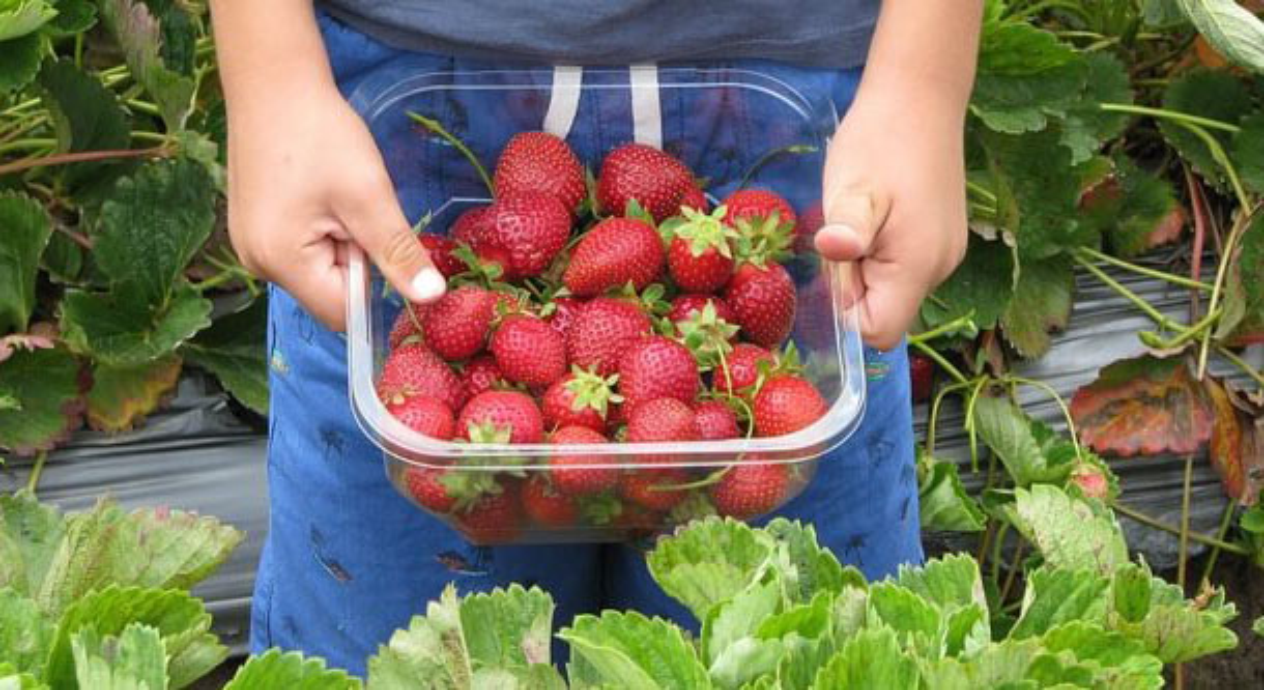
Question: Distance of the clear plastic punnet at column 454, row 185 from the lens (centimeters)? Just the number.
Answer: 110.5

Question: Is the point at column 618, row 193 nearer to the point the photo was taken from than the point at column 1045, row 65? Write 1 for yes and 0 for no.
Answer: 1

Question: what is distance between the red strawberry at column 643, row 181 and the strawberry at column 614, row 257
Give it in centimeters. Just the number.
Answer: 4.2

Question: how far between the clear plastic punnet at column 454, row 185 and the point at column 935, row 257
Give it in centimeters. Just the number.
Answer: 18.9

